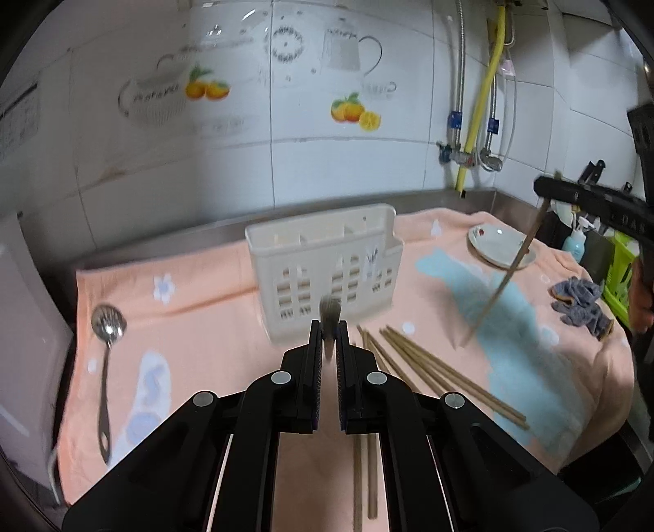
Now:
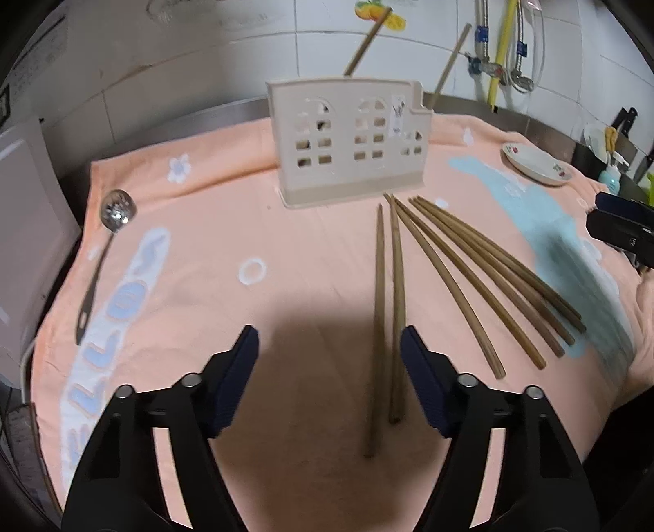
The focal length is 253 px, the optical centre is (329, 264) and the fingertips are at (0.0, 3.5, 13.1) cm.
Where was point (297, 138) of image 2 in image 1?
[279, 296]
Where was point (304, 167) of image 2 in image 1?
[287, 317]
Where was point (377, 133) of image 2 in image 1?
[352, 281]
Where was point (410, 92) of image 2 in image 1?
[383, 238]
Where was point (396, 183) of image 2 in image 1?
[368, 313]
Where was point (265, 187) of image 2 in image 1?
[248, 316]
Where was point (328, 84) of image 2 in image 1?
[307, 251]
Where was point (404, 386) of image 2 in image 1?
[377, 498]
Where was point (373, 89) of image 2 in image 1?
[349, 247]
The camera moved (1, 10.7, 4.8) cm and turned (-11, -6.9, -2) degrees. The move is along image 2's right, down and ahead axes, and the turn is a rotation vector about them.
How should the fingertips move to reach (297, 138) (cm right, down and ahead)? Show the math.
Match in image 1: (279, 296)
Lens distortion: too large to triangulate
Estimated depth ≈ 22.7 cm
Right of the camera ≈ -3.2 cm
Down from the camera ≈ -12.6 cm
Offset = (right, down, depth) - fingertips = (-3.2, -12.6, 22.7) - (0.0, 3.5, 13.1) = (-3.2, -16.1, 9.6) cm
Between the fingers? no
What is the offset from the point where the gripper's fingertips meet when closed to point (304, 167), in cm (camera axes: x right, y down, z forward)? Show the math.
Match in image 1: (287, 317)
Lens distortion: too large to triangulate
Estimated depth ≈ 25.1 cm
Right of the camera ≈ -2.6 cm
Down from the camera ≈ -10.3 cm
Offset = (right, down, depth) - fingertips = (-2.6, -10.3, 25.1) - (0.0, 3.5, 13.1) = (-2.6, -13.8, 12.0) cm
Between the fingers? no
